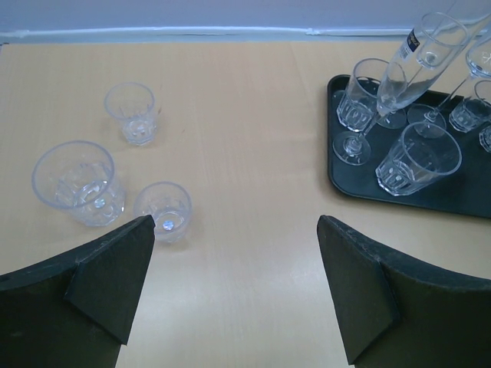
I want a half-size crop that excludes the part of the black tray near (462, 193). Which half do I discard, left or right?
Right
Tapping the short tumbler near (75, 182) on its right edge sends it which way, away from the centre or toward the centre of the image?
Away from the centre
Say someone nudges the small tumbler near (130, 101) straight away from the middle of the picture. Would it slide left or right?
Left
